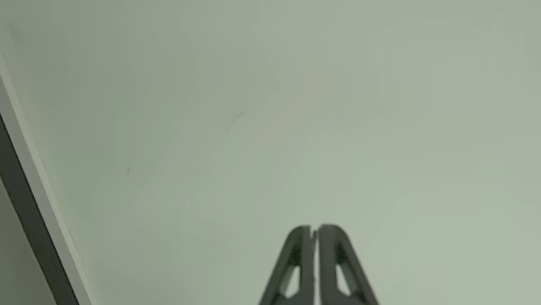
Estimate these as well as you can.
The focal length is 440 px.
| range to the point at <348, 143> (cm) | 61 |
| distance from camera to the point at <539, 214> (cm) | 62 |
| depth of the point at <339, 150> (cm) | 61 |
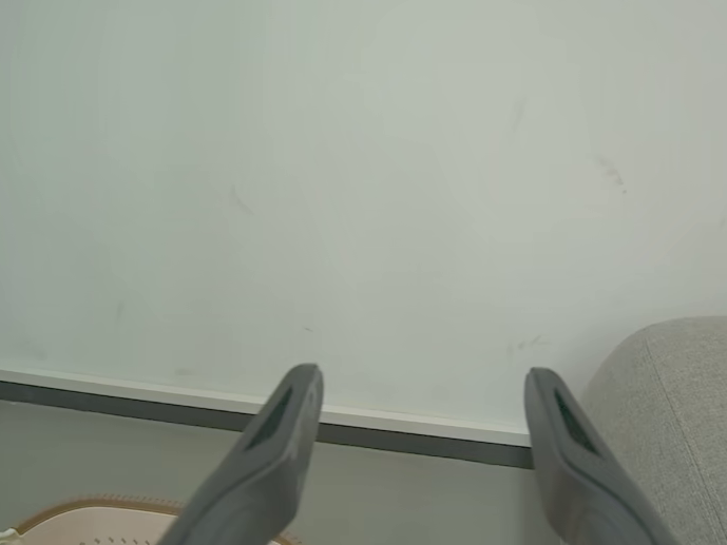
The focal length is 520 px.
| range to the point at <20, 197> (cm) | 73 |
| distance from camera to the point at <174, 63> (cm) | 61 |
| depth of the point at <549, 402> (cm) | 9 |
